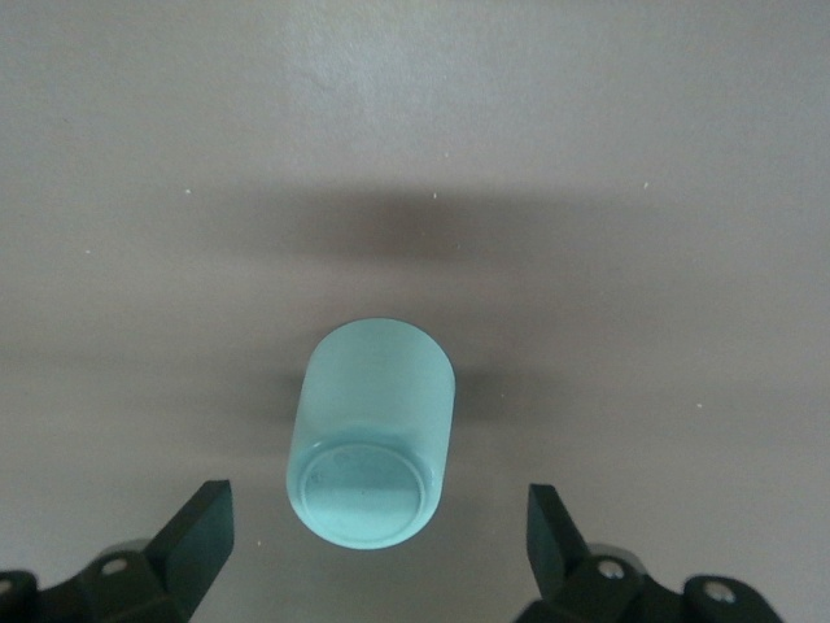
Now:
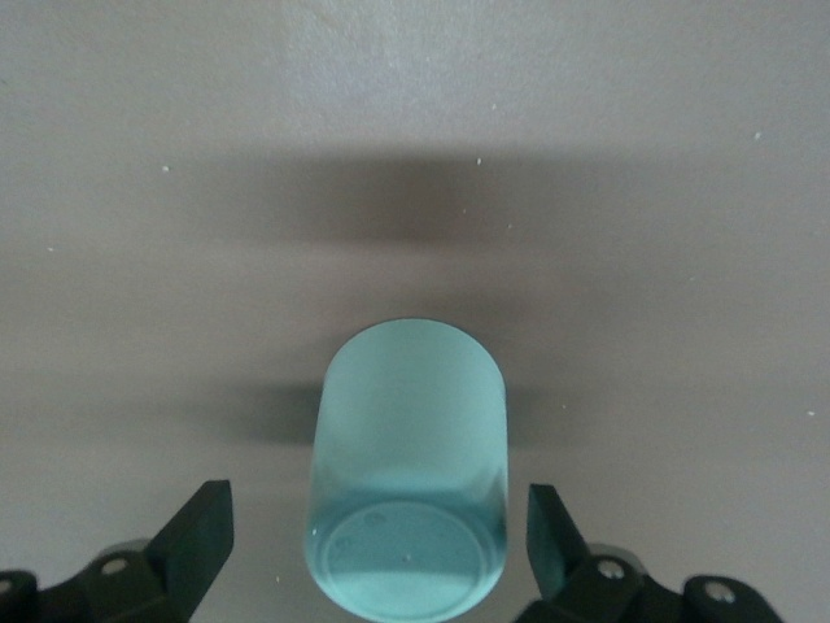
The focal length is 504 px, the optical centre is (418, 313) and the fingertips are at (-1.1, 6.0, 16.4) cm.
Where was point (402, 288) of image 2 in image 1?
[374, 294]
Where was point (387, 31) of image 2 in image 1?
[366, 95]
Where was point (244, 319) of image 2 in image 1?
[242, 315]
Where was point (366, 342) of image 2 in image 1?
[342, 335]
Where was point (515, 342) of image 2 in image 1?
[466, 339]
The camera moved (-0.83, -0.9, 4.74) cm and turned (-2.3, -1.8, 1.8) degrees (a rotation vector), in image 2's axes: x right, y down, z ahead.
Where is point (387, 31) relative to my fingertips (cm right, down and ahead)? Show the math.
Match in image 1: (366, 95)
Lens distortion: small
Corrected for the turn = (366, 95) rotated by (2.3, 1.8, -1.8) degrees = (374, 73)
Disparity in y = 73 - 31 = 42 px
Pixels from centre = 73 - 313 = -240 px
Depth = (focal length * move down - pixels from centre * move ahead) / disparity = (504 * (-0.9) - (-240) * 4.74) / 42 = (-453.6 - (-1137.6)) / 42 = 684 / 42 = 16.3 cm
Right of the camera = (x - centre x) * depth / focal length = (387 - 418) * 16.3 / 504 = -1.0 cm
Down from the camera = (y - centre y) * depth / focal length = (31 - 313) * 16.3 / 504 = -9.1 cm
Offset = (right, down, depth) - fingertips = (-1.0, -9.1, 16.3) - (-1.1, 6.0, 16.4) = (0.1, -15.1, -0.1) cm
Between the fingers? no
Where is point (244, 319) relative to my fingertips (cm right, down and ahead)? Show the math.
Match in image 1: (242, 315)
Lens distortion: small
Corrected for the turn = (242, 315) rotated by (2.3, 1.8, -1.8) degrees = (259, 300)
Disparity in y = 300 - 319 = -19 px
Pixels from centre = 300 - 313 = -13 px
Depth = (focal length * move down - pixels from centre * move ahead) / disparity = (504 * (-0.9) - (-13) * 4.74) / (-19) = (-453.6 - (-61.62)) / (-19) = -391.98 / (-19) = 20.6 cm
Right of the camera = (x - centre x) * depth / focal length = (244 - 418) * 20.6 / 504 = -7.1 cm
Down from the camera = (y - centre y) * depth / focal length = (319 - 313) * 20.6 / 504 = 0.2 cm
Offset = (right, down, depth) - fingertips = (-7.1, 0.2, 20.6) - (-1.1, 6.0, 16.4) = (-6.0, -5.8, 4.2) cm
Between the fingers? no
